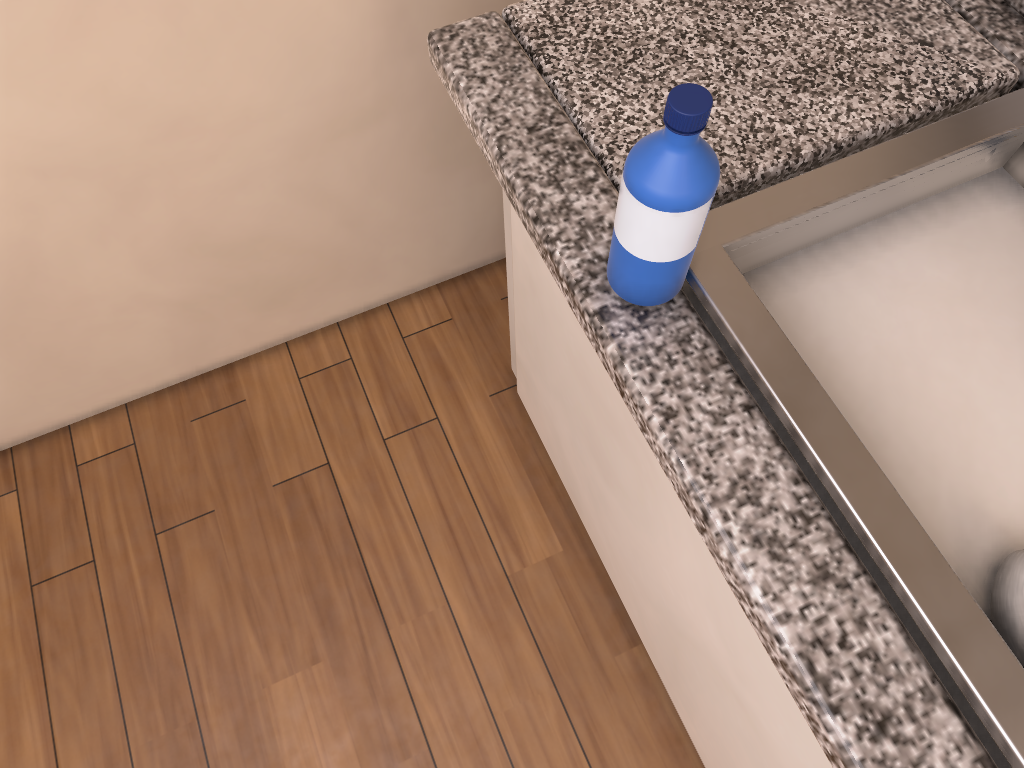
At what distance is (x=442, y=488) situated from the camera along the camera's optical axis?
1.541 metres

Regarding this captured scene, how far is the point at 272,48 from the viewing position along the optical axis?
3.504 feet

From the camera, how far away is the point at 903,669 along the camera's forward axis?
53.7 cm

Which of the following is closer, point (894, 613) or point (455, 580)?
point (894, 613)

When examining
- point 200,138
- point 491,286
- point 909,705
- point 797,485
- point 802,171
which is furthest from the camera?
point 491,286

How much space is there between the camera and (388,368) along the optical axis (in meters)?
1.671

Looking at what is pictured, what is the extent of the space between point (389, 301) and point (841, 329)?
47.99 inches

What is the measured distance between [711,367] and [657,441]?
8.7cm

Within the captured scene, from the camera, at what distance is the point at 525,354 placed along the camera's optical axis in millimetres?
1296

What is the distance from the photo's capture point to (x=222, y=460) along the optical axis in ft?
5.185

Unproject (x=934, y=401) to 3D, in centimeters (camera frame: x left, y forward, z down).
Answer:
(-41.1, 68.6, 1.7)

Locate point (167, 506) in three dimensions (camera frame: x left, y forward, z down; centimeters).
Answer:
(75.1, 153.7, 26.7)

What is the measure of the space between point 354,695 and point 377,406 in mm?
611

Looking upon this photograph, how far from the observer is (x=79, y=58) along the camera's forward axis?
0.964m

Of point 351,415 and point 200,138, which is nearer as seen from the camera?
point 200,138

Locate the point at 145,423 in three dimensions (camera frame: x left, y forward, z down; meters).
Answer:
(0.843, 1.623, 0.091)

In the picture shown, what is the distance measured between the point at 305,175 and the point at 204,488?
727 mm

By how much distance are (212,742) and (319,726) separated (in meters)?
0.202

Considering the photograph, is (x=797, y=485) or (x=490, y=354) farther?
(x=490, y=354)

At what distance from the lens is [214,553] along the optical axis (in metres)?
1.491

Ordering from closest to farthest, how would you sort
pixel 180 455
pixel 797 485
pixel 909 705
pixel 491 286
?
pixel 909 705 → pixel 797 485 → pixel 180 455 → pixel 491 286

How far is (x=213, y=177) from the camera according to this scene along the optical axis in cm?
122.0

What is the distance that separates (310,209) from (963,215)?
1086 mm
